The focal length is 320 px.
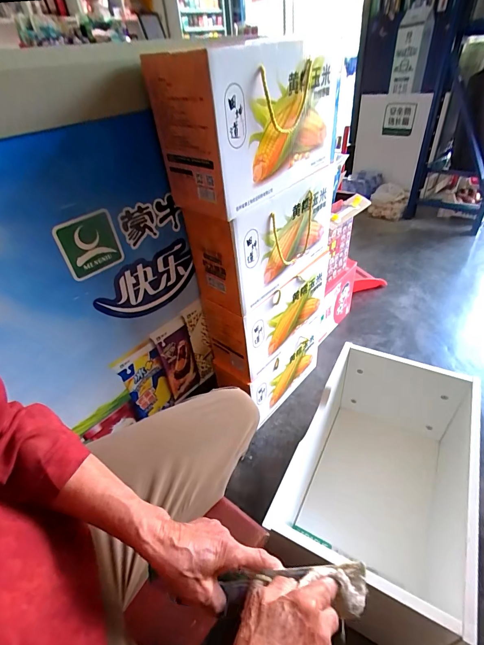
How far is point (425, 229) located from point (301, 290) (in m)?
1.209

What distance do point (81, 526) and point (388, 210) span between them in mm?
1918

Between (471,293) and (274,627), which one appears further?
(471,293)

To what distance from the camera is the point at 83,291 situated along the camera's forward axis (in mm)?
552

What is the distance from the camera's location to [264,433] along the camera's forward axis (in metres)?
0.946

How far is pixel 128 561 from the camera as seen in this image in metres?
0.370

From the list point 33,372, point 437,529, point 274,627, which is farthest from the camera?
point 437,529

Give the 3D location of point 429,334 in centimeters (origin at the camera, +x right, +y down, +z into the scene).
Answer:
(64.7, 4.3, 112.0)

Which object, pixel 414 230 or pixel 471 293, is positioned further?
pixel 414 230

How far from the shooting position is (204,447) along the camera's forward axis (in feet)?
1.518

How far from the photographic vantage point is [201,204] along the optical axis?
56.0 centimetres

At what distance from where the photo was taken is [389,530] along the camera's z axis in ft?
2.784

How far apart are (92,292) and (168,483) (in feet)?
1.122

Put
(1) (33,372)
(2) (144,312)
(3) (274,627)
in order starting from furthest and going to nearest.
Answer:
(2) (144,312) > (1) (33,372) > (3) (274,627)

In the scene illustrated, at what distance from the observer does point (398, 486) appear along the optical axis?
0.860m

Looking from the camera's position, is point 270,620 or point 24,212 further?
point 24,212

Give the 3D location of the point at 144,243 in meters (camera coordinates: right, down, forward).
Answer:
(-0.182, -0.148, 0.606)

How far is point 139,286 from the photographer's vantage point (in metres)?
0.634

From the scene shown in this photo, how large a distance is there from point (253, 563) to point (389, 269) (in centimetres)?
141.3

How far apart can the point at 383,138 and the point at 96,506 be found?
76.43 inches

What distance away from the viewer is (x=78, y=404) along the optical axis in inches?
24.69

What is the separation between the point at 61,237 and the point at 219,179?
0.257 m

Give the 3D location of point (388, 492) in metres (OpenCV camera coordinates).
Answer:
(0.394, 0.458, 0.872)
